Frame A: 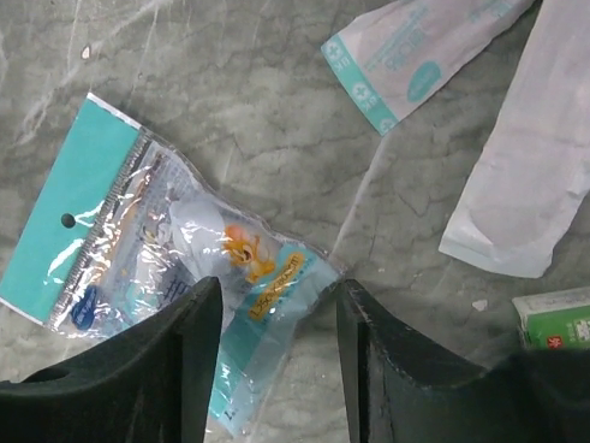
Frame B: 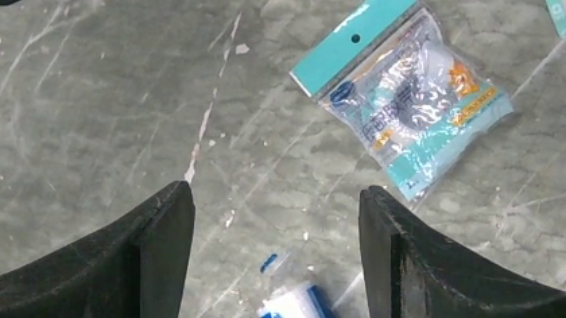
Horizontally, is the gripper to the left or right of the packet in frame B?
left
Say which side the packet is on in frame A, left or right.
left
